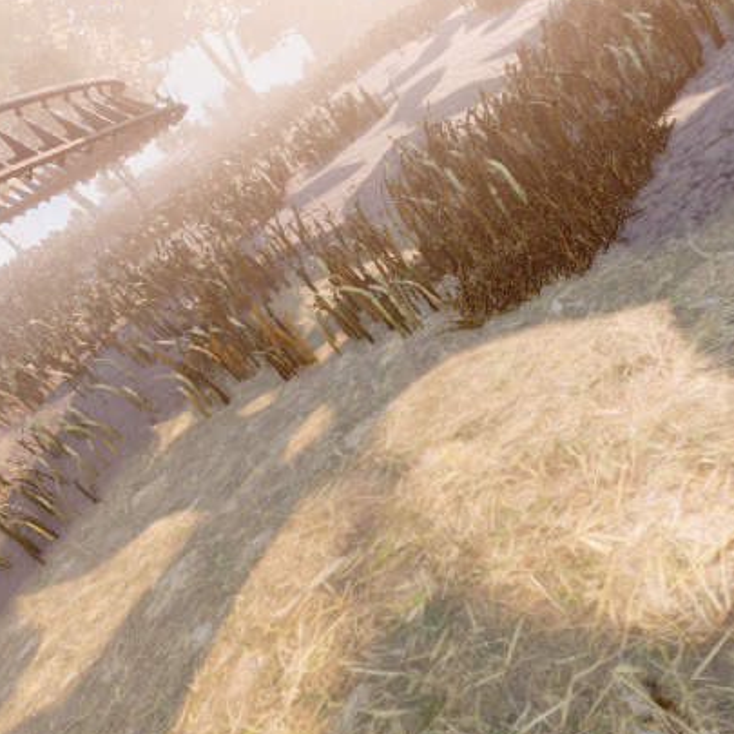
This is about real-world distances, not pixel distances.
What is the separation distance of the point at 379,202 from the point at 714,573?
36.8ft

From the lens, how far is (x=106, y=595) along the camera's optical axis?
7082 millimetres

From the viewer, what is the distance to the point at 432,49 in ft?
70.5

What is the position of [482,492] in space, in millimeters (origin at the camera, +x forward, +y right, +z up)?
(3735, 746, -780)

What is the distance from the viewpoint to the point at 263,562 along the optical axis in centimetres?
504

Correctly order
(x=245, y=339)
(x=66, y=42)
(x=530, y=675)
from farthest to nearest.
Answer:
(x=66, y=42) > (x=245, y=339) > (x=530, y=675)

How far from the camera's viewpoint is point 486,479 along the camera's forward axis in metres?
3.81

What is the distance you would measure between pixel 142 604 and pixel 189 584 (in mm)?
785

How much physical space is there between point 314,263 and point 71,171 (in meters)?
19.7

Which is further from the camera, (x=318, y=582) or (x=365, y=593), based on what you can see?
(x=318, y=582)

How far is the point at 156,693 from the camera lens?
4.58 m

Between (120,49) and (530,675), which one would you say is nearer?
(530,675)

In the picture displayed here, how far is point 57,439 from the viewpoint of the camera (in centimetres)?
1243

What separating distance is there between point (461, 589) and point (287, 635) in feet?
4.65

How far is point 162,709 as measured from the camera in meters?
4.35

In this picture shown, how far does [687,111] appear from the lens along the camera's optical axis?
6.57 metres

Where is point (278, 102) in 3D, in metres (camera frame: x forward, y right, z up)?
(48.74, -7.59, 22.97)

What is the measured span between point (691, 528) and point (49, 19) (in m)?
70.2

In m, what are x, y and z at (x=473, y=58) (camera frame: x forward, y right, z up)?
(16.69, 3.24, 9.30)

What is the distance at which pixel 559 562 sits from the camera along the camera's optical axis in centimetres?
290

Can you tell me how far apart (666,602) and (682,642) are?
178 mm

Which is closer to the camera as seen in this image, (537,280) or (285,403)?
(537,280)

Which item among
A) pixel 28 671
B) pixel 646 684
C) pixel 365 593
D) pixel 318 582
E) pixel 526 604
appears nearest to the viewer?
pixel 646 684
